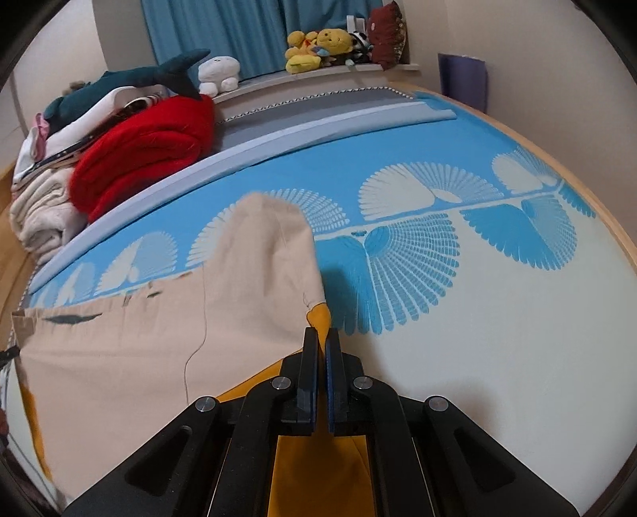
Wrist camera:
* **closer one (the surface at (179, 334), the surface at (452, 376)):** the surface at (452, 376)
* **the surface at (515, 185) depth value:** 350 millimeters
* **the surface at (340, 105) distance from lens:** 801 millimeters
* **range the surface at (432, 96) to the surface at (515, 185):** 554 millimeters
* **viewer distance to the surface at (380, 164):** 452 millimeters
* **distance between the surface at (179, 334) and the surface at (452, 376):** 293 millimeters
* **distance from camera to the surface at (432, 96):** 659 millimeters
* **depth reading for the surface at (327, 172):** 463 millimeters
